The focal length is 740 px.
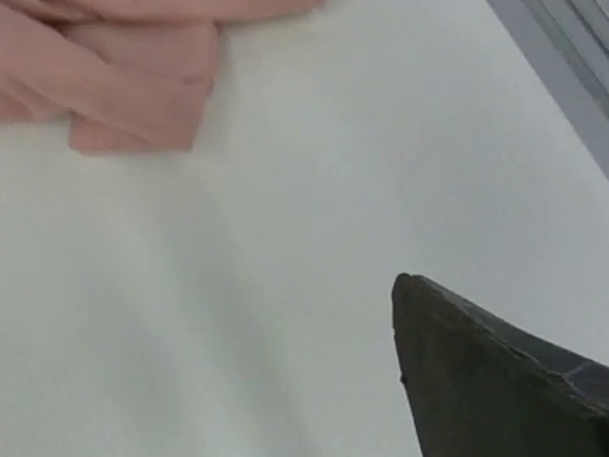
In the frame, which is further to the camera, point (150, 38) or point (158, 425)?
point (150, 38)

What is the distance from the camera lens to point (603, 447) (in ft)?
0.266

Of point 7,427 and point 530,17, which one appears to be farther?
point 530,17

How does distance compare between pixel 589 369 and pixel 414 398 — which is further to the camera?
pixel 414 398

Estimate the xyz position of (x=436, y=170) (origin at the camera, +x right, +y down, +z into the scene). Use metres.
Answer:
(0.051, -0.023, 0.304)

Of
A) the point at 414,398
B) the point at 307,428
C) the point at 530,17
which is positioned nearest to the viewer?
the point at 414,398

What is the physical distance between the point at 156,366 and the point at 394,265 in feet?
0.319

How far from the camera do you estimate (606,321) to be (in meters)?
0.294

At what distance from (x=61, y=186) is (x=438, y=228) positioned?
5.81 inches

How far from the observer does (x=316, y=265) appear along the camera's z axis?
28.3 centimetres

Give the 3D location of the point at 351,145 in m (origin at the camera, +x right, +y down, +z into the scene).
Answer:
(0.018, -0.034, 0.302)

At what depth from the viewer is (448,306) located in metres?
0.126

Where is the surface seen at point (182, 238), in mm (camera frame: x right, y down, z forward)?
(-47, 4, 278)

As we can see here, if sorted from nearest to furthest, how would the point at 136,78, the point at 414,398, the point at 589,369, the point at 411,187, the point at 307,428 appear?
the point at 589,369
the point at 414,398
the point at 136,78
the point at 307,428
the point at 411,187

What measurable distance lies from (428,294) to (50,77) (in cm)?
15.8

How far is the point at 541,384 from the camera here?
3.74 inches

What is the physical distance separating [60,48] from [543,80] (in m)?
0.213

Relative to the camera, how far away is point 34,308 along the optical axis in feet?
0.854

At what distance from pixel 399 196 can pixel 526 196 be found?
51 millimetres

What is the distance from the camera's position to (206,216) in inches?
11.12

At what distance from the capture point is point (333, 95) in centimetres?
30.7

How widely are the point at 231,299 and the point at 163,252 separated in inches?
1.24

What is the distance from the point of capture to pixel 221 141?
11.55 inches
